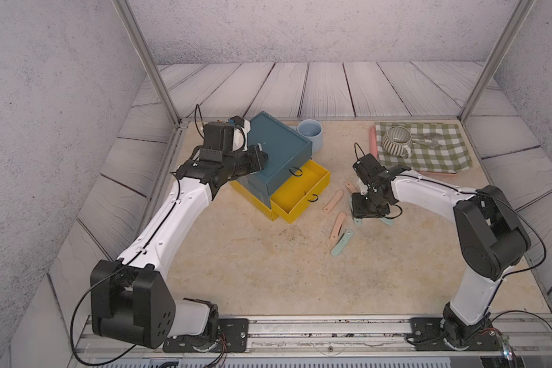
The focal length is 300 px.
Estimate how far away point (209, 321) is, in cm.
65.2
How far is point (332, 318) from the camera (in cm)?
77.7
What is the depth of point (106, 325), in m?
0.422
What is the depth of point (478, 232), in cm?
48.4
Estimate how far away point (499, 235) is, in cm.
50.6
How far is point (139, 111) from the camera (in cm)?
102.3
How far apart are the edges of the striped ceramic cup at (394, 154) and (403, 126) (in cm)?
12.1
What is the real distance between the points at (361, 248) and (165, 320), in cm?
58.8
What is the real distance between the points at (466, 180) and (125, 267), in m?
1.023
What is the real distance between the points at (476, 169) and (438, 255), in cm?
38.1
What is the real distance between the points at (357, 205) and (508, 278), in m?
0.461
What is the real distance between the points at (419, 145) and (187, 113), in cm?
93.0
